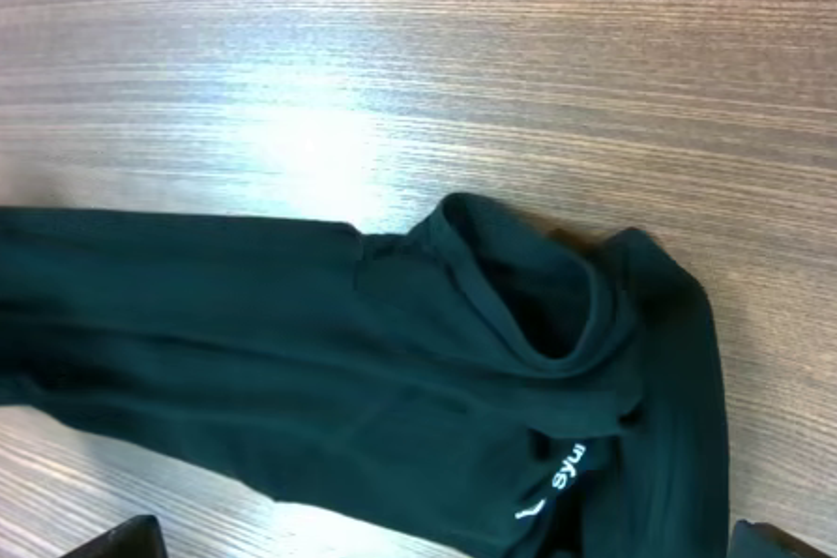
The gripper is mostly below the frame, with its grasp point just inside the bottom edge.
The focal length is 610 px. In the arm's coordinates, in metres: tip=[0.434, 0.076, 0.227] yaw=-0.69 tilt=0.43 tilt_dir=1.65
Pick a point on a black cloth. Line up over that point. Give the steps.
Black cloth: pixel (448, 381)
Spot straight below the gripper: (594, 352)
Offset right in the image ≈ -0.078 m
Offset up in the image ≈ -0.023 m
Image right, in the arm's axes = (cos(yaw), sin(yaw)) = (cos(-0.69), sin(-0.69)) = (0.771, -0.637)
Image up, in the arm's axes = (-sin(yaw), cos(yaw)) = (0.637, 0.771)
Move = offset right * image right + offset up * image up = -0.078 * (0.771, -0.637) + (-0.023) * (0.637, 0.771) = (-0.075, 0.032) m
New position = tip + move = (0.434, 0.076) + (-0.075, 0.032) = (0.359, 0.108) m
Length of the move = sqrt((-0.075)^2 + 0.032^2) = 0.082 m
Lined up to begin with (within 0.02 m)? 0.082 >= 0.02, so no
